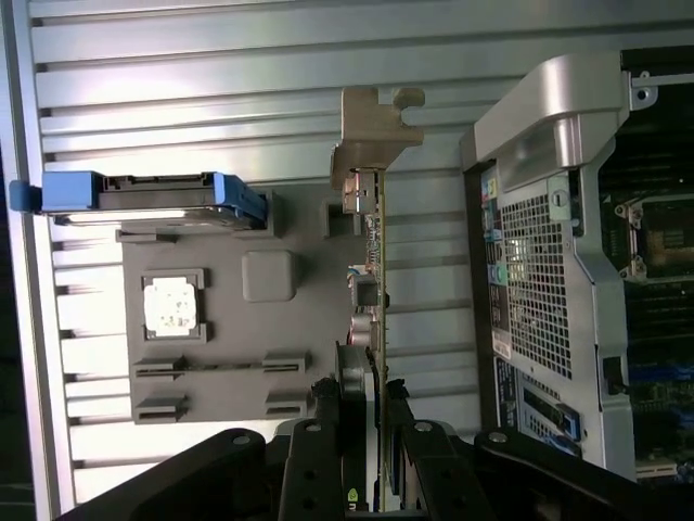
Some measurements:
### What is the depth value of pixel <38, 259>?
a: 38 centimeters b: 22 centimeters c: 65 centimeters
a: 38 centimeters

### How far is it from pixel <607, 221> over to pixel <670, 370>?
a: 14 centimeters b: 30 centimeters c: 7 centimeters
a: 14 centimeters

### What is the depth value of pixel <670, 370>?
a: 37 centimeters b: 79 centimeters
a: 37 centimeters

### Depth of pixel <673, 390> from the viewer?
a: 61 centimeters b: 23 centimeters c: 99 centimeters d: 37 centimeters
d: 37 centimeters

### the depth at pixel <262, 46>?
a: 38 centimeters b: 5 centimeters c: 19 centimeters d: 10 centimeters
a: 38 centimeters

